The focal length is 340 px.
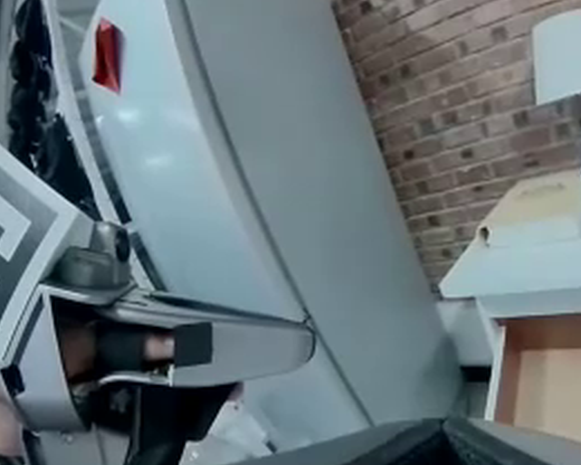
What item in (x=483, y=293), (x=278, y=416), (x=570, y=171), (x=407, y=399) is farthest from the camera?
(x=278, y=416)

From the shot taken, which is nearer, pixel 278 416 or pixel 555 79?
pixel 555 79

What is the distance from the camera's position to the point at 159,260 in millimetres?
1004

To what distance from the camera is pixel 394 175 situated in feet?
3.502

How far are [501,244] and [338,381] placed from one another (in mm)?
490

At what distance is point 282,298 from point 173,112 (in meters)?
0.406

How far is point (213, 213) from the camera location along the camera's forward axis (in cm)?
70.5

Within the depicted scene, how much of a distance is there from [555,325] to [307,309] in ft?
1.595

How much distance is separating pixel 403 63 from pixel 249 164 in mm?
570

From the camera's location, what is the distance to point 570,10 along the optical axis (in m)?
0.529

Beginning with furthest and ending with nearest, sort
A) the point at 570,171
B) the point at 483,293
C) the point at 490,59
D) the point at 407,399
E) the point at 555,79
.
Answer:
the point at 407,399 > the point at 490,59 > the point at 570,171 > the point at 555,79 > the point at 483,293

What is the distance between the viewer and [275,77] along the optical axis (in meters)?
0.766

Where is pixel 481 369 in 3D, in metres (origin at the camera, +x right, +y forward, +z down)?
(0.668, 1.051, 0.526)

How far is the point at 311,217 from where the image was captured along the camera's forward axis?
77.1 centimetres

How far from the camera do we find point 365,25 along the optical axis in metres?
0.949

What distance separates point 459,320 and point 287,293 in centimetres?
70.3

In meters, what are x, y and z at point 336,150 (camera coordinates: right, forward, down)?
(0.107, 0.863, -0.207)

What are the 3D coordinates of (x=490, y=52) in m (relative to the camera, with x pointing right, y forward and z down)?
(0.469, 0.714, -0.489)

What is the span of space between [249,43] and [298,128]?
211mm

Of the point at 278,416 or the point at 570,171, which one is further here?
the point at 278,416

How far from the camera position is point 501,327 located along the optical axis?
44.6cm

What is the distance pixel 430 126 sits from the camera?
0.915 metres

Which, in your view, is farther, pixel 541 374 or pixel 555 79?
pixel 555 79
